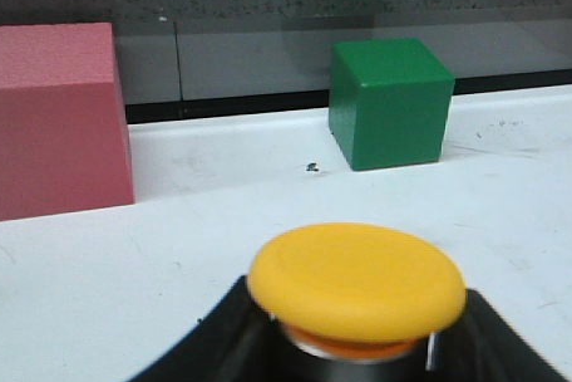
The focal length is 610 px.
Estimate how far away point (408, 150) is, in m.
0.310
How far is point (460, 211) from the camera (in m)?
0.290
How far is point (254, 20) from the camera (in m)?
0.320
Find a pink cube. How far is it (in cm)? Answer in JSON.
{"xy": [44, 123], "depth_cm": 24.0}
